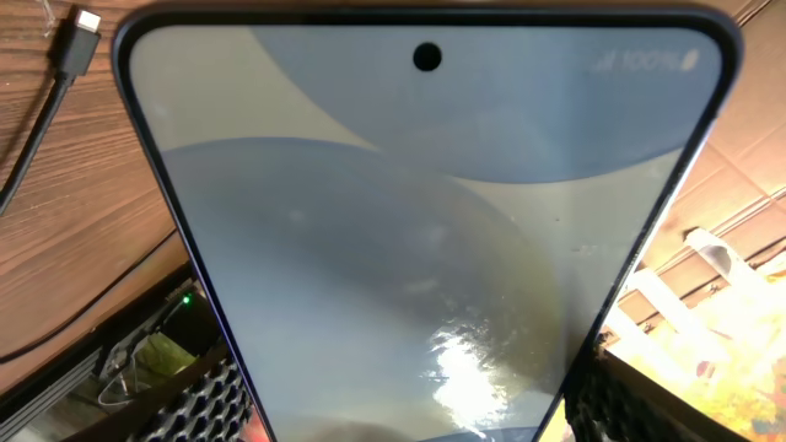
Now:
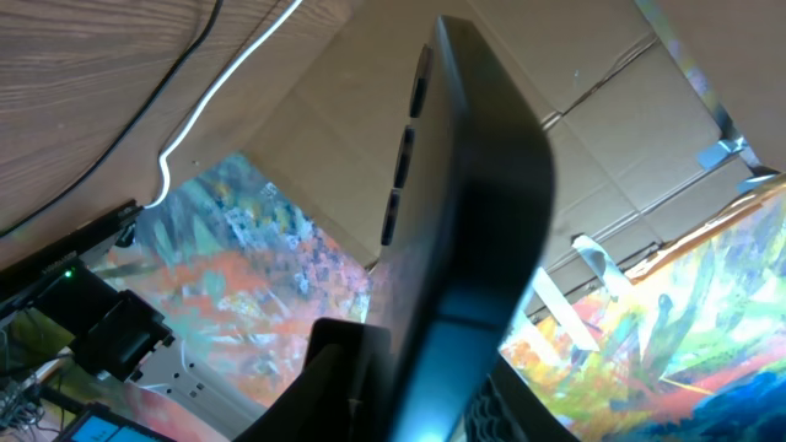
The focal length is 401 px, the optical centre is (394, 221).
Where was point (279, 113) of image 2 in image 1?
hidden
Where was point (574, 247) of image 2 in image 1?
[687, 243]
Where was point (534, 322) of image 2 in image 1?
[646, 330]
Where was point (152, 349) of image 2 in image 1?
moved
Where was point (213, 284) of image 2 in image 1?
hidden
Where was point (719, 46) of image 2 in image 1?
out of view
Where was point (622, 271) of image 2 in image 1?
[753, 268]
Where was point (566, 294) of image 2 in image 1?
[683, 297]
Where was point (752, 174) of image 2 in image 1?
out of view
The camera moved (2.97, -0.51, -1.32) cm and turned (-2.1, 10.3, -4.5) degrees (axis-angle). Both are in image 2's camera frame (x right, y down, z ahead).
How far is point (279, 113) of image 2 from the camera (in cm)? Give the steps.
Match in image 1: hidden, so can't triangulate
Depth ≈ 92.2 cm
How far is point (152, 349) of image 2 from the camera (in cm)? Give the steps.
Match in image 1: it moved, so can't triangulate
Depth ≈ 45.8 cm
